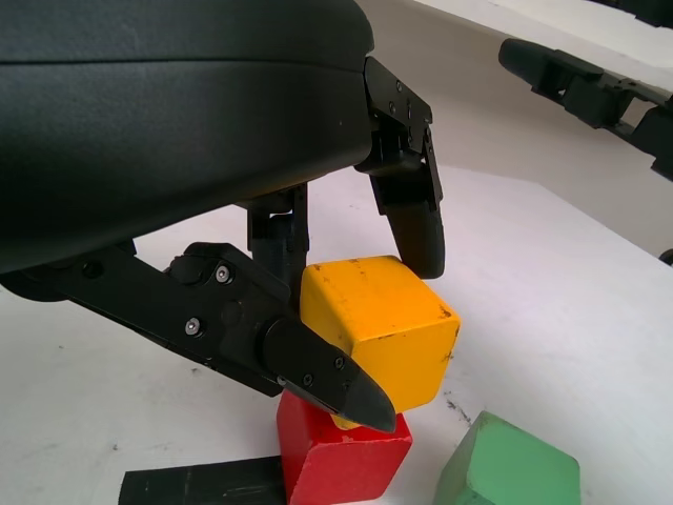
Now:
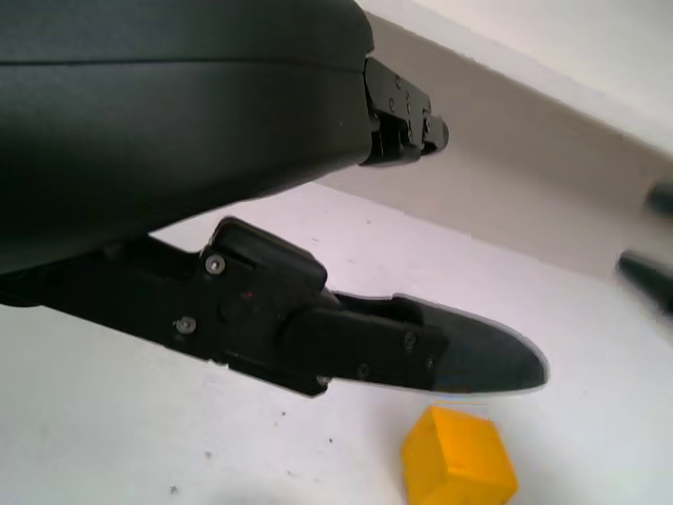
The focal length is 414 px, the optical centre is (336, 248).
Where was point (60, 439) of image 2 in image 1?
[67, 349]
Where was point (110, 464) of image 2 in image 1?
[123, 358]
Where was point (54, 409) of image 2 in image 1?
[51, 329]
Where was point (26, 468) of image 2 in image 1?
[44, 376]
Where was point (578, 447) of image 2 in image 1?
[535, 275]
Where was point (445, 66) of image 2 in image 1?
out of view
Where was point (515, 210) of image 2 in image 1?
[442, 96]
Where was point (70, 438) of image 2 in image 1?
[77, 347]
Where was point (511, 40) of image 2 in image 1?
out of view
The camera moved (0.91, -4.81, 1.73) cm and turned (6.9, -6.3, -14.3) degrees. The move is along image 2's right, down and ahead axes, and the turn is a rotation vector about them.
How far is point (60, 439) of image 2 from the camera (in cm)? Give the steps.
Same point in image 1: (67, 349)
Lens distortion: small
Corrected for the turn = (67, 349) rotated by (-6.9, 6.3, 14.3) degrees = (100, 332)
Disparity in y = 332 - 439 = -107 px
Pixels from centre = 332 - 248 = 84 px
Depth = (focal length × move down - pixels from centre × move ahead) / disparity = (414 × (-4.81) - 84 × 1.73) / (-107) = (-1991.34 - 145.32) / (-107) = -2136.66 / (-107) = 20.0 cm
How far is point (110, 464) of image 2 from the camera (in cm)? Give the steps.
Same point in image 1: (123, 358)
Lens distortion: small
Corrected for the turn = (123, 358) rotated by (-6.9, 6.3, 14.3) degrees = (146, 355)
Disparity in y = 355 - 464 = -109 px
Pixels from centre = 355 - 248 = 107 px
Depth = (focal length × move down - pixels from centre × move ahead) / disparity = (414 × (-4.81) - 107 × 1.73) / (-109) = (-1991.34 - 185.11) / (-109) = -2176.45 / (-109) = 20.0 cm
